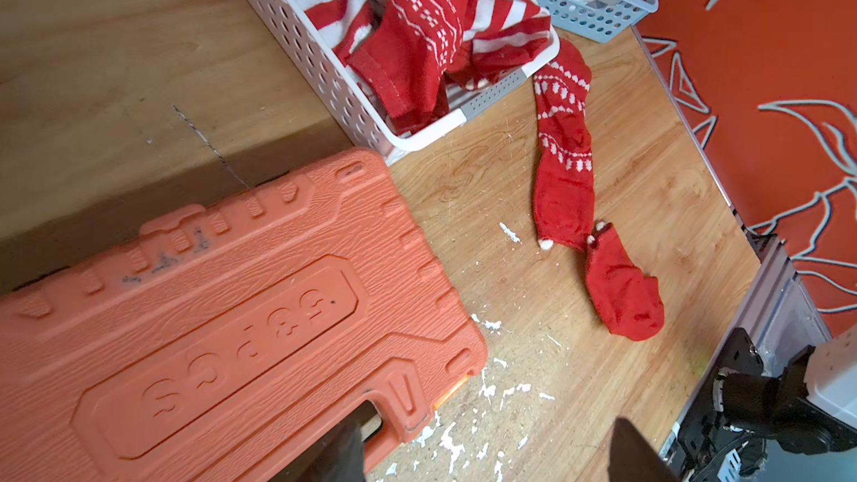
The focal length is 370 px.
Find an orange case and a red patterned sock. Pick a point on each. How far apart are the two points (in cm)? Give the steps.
Orange case: pixel (144, 382), depth ≈ 19.6 cm
Red patterned sock: pixel (564, 198), depth ≈ 42.3 cm
Offset in the image plane ≈ 29.1 cm
Depth offset = 42.3 - 19.6 = 22.7 cm
Distance = √(offset in the image plane² + depth offset²) = √(29.1² + 22.7²) = 36.9 cm
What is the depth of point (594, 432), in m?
0.388
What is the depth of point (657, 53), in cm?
64.6
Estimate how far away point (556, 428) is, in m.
0.369
